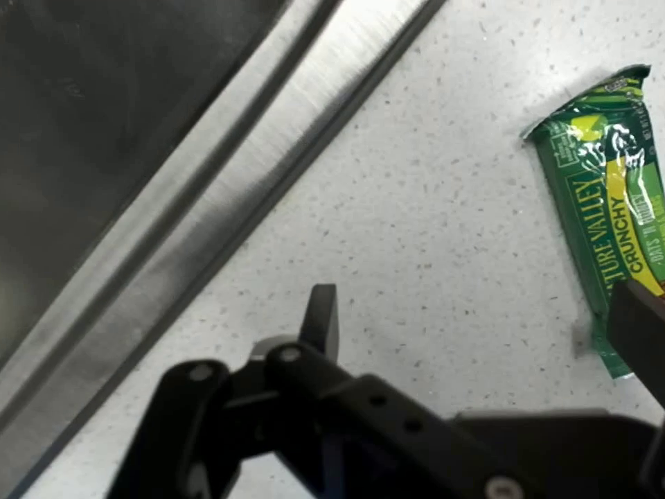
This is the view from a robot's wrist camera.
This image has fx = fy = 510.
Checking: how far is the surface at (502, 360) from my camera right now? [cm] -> About 25.2 centimeters.
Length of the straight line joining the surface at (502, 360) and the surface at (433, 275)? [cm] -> About 5.9 centimeters.
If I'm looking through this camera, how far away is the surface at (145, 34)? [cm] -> Approximately 34.7 centimeters.
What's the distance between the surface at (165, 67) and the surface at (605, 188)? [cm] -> I'd say 28.8 centimeters.
